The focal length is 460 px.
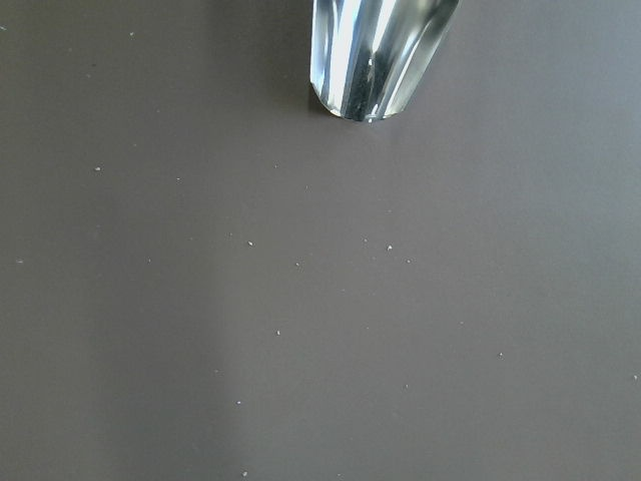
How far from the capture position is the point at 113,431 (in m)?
0.341

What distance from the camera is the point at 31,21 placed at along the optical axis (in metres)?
0.315

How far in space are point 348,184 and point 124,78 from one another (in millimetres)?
173

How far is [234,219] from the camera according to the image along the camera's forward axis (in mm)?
336

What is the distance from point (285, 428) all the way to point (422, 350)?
11.9cm

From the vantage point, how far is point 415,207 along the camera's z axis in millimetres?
345

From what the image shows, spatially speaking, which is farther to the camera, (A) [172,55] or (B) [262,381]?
(B) [262,381]

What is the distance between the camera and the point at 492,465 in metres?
0.366

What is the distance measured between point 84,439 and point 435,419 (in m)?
0.263

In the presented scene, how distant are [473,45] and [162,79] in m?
0.225

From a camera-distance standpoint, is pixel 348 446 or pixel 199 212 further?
pixel 348 446

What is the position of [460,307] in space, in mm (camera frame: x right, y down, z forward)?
(106, 52, 354)

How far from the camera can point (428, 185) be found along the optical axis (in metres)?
0.345

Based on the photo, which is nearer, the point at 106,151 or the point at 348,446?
the point at 106,151

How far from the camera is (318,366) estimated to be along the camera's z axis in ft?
1.144

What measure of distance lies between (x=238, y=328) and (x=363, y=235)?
11.4cm

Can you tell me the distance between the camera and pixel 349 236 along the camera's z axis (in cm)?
34.3

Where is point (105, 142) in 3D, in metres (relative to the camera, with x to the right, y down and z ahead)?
(-0.152, -0.067, 0.325)

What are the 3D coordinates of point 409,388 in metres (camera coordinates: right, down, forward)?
(0.067, 0.115, 0.355)

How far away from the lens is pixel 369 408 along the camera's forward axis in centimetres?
35.4

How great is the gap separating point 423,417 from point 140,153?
0.944ft
